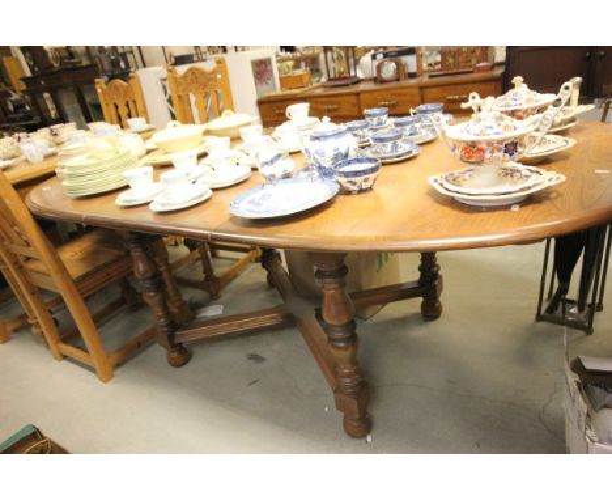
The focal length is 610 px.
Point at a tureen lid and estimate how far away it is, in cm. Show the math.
Pixel: (489, 125)
Edges: (445, 130), (532, 122)
Size in the image = √((532 − 445)² + (130 − 122)²) = 87 px
True size ≈ 15.9 cm
Depth = focal length × true size / size in the image = 610 × 15.9 / 87 = 111.5 cm
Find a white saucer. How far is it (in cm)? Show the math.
Pixel: (179, 204)
Edges: (151, 208), (211, 195)
Size in the image = √((211 − 151)² + (208 − 195)²) = 61 px
True size ≈ 14.4 cm
Depth = focal length × true size / size in the image = 610 × 14.4 / 61 = 144.0 cm
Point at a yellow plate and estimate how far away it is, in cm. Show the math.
Pixel: (168, 156)
Edges: (141, 162), (205, 145)
Size in the image = √((205 − 141)² + (162 − 145)²) = 66 px
True size ≈ 20.5 cm
Depth = focal length × true size / size in the image = 610 × 20.5 / 66 = 189.5 cm
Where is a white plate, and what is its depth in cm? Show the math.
Pixel: (497, 198)
Edges: (436, 190), (564, 179)
Size in the image = √((564 − 436)² + (190 − 179)²) = 128 px
True size ≈ 22.9 cm
Depth = focal length × true size / size in the image = 610 × 22.9 / 128 = 109.1 cm
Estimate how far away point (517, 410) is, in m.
1.517
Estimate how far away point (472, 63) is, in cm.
264.8
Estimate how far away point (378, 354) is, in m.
1.816
